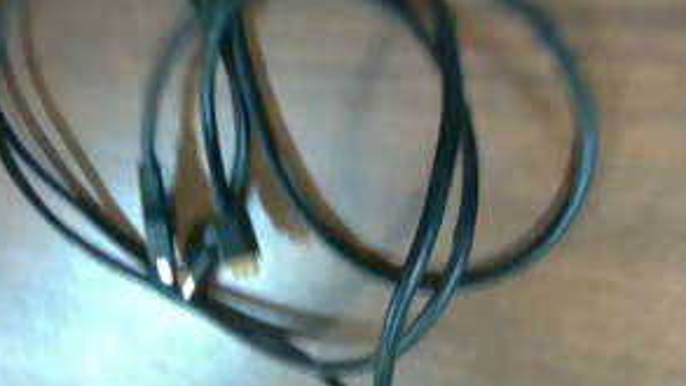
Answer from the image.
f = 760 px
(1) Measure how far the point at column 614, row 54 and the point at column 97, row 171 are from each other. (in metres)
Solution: Approximately 0.237 m.
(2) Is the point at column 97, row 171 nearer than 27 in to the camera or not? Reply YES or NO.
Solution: YES
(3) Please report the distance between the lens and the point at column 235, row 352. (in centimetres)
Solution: Somewhere near 34.6 cm.
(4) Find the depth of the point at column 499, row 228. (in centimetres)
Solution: Close to 25.7 cm.
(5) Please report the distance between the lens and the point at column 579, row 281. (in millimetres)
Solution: It's roughly 248 mm from the lens.
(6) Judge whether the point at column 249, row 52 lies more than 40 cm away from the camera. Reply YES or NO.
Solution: NO
